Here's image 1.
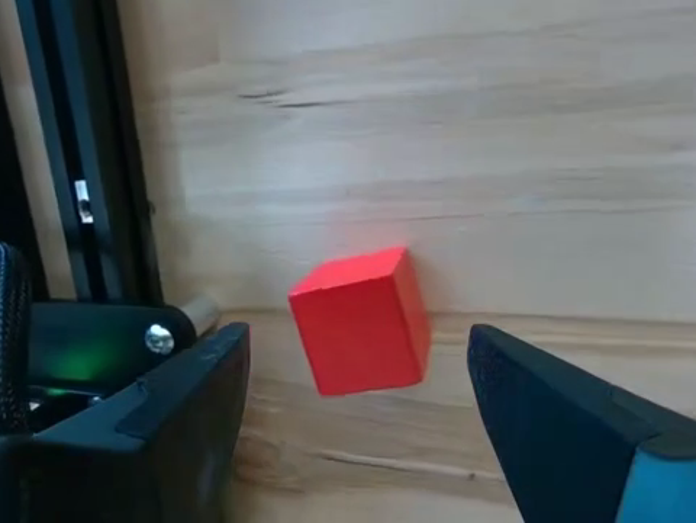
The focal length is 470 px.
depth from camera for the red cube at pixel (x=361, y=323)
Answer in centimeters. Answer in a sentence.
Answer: In this image, the depth of the red cube at pixel (x=361, y=323) is roughly 12.1cm.
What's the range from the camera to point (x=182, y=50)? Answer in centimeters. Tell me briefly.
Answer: The picture puts point (x=182, y=50) at a depth of 14.5cm.
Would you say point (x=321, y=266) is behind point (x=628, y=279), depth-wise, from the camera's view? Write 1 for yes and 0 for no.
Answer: 1
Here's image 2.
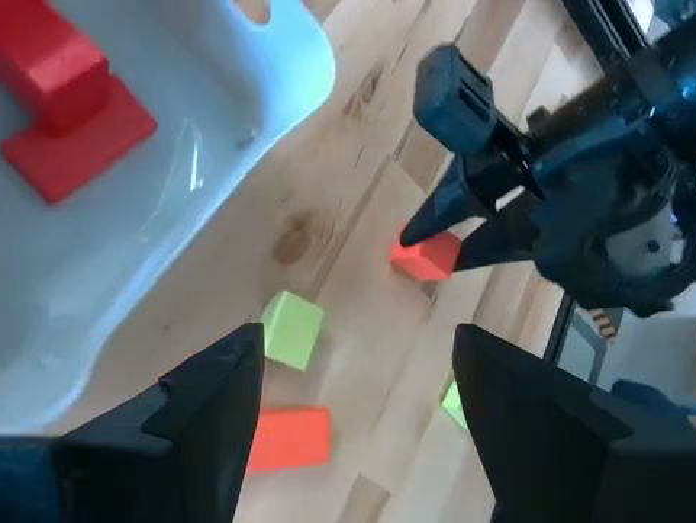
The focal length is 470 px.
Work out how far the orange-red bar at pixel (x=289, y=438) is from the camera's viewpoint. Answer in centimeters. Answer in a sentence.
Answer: The camera sees the orange-red bar at pixel (x=289, y=438) at a depth of 24.9cm.
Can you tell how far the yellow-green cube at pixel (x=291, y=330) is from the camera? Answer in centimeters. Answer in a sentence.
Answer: The z-distance from the camera to the yellow-green cube at pixel (x=291, y=330) is 25.4cm.
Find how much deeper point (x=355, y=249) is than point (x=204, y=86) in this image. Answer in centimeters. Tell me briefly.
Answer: Depth-wise, point (x=355, y=249) exceeds point (x=204, y=86) by 5.3cm.
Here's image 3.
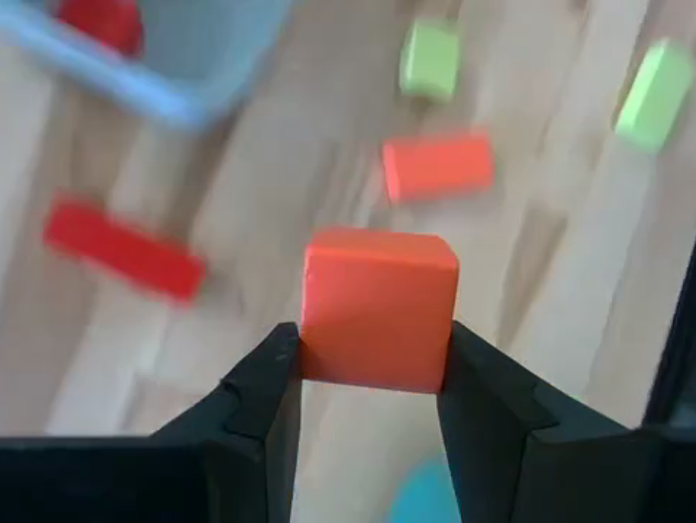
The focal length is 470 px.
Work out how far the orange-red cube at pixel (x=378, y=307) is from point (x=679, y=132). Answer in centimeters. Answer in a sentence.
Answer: distance from the orange-red cube at pixel (x=378, y=307) to point (x=679, y=132) is roughly 34.4cm
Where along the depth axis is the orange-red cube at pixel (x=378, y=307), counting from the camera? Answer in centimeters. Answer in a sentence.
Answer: From the viewpoint of this photo, the orange-red cube at pixel (x=378, y=307) is 9.2cm away.
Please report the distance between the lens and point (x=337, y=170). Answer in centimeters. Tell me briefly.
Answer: In camera coordinates, point (x=337, y=170) has a depth of 26.7cm.
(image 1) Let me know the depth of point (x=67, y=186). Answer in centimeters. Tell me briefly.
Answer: The camera sees point (x=67, y=186) at a depth of 15.3cm.
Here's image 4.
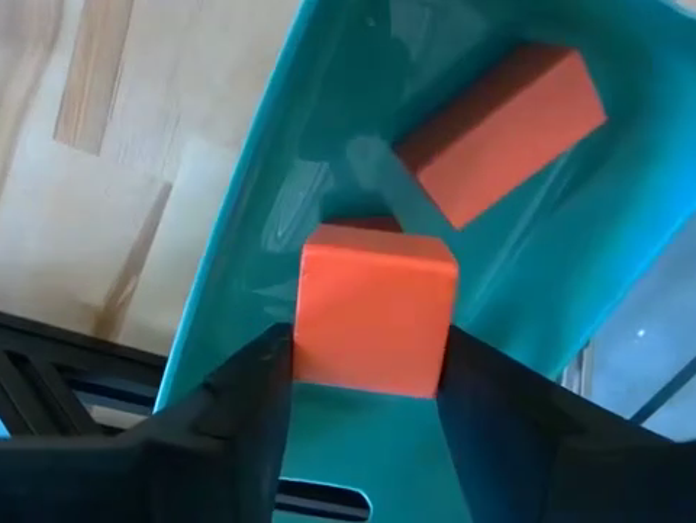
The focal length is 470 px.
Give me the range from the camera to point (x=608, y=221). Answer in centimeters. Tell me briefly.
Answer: The camera sees point (x=608, y=221) at a depth of 17.6cm.
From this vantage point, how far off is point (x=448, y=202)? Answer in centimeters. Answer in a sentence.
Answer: Seen from the camera, point (x=448, y=202) lies at a depth of 16.1cm.
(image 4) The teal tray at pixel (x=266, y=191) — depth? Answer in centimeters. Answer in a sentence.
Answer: The estimated depth of the teal tray at pixel (x=266, y=191) from the camera is 18.0cm.
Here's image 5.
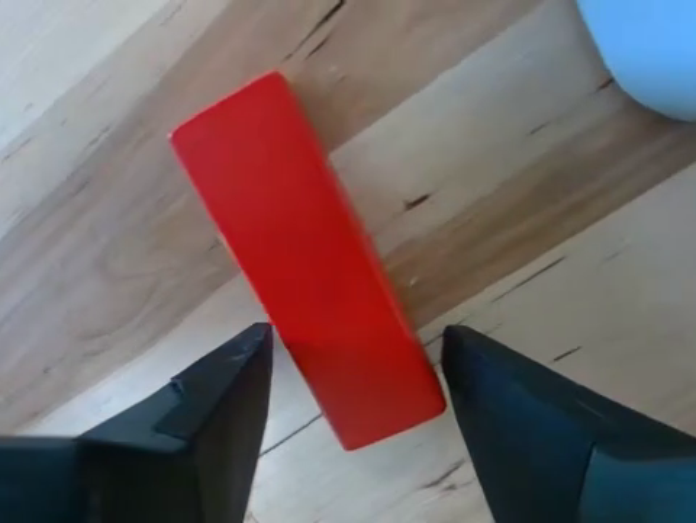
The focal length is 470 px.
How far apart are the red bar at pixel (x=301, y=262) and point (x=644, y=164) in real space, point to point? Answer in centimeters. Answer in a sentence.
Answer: The estimated distance from point (x=644, y=164) to the red bar at pixel (x=301, y=262) is 6.9cm.
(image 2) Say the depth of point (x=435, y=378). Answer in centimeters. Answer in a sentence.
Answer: From where the picture was taken, point (x=435, y=378) is about 33.8cm away.
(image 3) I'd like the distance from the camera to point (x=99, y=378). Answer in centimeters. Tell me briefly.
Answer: The estimated depth of point (x=99, y=378) from the camera is 23.3cm.
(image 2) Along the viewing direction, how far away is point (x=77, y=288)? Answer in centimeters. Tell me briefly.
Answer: Along the camera's viewing axis, point (x=77, y=288) is 21.0cm out.
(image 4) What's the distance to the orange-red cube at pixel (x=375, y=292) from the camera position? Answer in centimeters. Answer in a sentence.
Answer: Along the camera's viewing axis, the orange-red cube at pixel (x=375, y=292) is 9.2cm out.
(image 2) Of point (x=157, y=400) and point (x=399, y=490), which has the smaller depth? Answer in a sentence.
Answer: Of point (x=399, y=490) and point (x=157, y=400), the one nearer the lens is point (x=157, y=400).
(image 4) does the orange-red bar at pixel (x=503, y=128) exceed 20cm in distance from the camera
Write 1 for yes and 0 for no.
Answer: 0
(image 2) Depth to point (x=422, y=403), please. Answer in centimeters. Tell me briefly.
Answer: Measured from the camera, point (x=422, y=403) is 32.9cm away.
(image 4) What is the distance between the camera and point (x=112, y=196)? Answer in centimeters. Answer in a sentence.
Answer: Relative to the camera, point (x=112, y=196) sits at a depth of 18.0cm.
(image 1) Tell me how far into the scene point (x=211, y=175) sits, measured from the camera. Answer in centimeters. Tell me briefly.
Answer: Point (x=211, y=175) lies at roughly 15.4cm from the camera.
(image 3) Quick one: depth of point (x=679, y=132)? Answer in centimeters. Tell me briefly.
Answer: The distance from the camera to point (x=679, y=132) is 33.5cm.
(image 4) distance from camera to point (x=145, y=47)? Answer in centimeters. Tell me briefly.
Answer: From the lens, point (x=145, y=47) is about 15.5cm away.
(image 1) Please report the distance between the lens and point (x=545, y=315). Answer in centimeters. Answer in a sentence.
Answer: As far as I can tell, point (x=545, y=315) is 13.8cm from the camera.
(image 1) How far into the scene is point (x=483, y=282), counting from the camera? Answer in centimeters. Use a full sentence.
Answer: The distance from the camera to point (x=483, y=282) comes out to 14.1cm.
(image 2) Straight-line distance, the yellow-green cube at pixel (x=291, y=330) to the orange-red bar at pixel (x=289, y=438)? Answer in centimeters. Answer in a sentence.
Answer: The Euclidean distance from the yellow-green cube at pixel (x=291, y=330) to the orange-red bar at pixel (x=289, y=438) measures 5.7cm.
